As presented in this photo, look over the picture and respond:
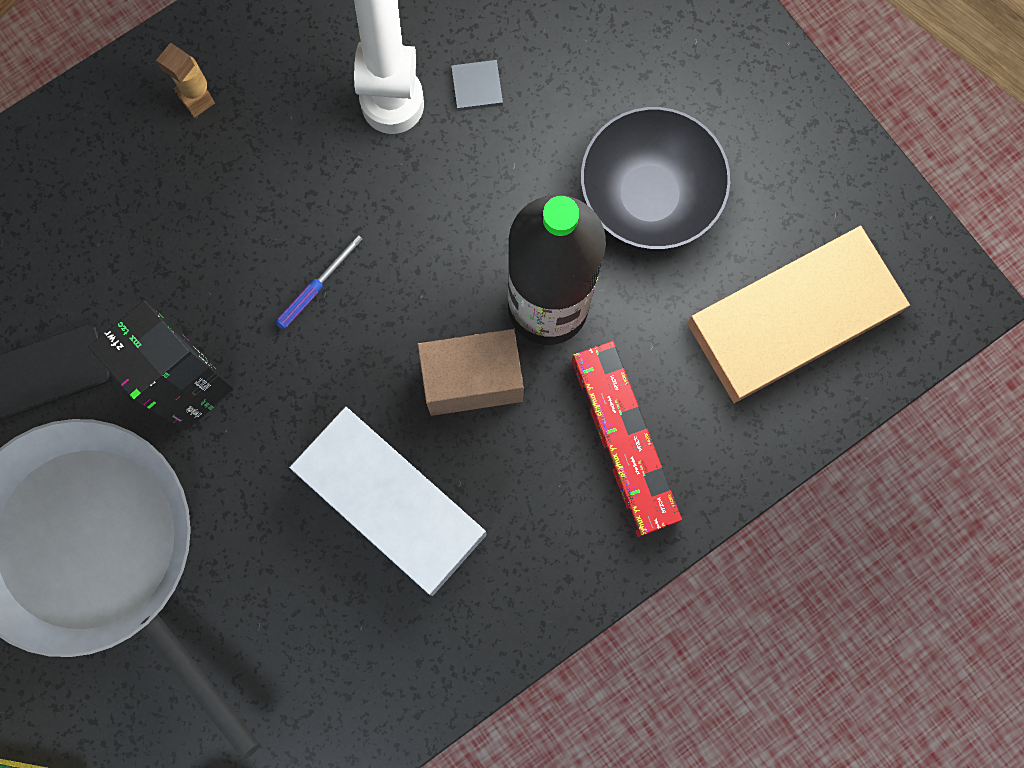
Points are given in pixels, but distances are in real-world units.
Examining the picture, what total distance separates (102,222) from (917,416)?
52.34 inches

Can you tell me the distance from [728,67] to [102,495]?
833mm

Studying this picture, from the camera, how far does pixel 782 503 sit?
6.576 ft

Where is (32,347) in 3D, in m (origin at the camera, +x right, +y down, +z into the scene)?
(-0.514, -0.039, 1.321)

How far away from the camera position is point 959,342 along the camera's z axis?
4.384ft

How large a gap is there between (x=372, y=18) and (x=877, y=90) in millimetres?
1243

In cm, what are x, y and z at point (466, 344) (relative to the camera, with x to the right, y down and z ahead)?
(-4.6, -4.0, 124.8)

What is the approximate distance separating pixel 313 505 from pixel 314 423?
0.088 metres

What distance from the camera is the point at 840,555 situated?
1989 mm

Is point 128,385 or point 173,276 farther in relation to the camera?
point 173,276

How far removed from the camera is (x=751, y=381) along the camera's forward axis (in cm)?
129.1

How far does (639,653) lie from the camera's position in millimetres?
1958

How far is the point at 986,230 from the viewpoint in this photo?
82.44 inches

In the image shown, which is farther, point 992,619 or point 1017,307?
point 992,619

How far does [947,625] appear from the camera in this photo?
1969 millimetres

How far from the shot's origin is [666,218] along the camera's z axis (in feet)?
4.449

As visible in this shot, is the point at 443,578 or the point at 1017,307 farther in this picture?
the point at 1017,307
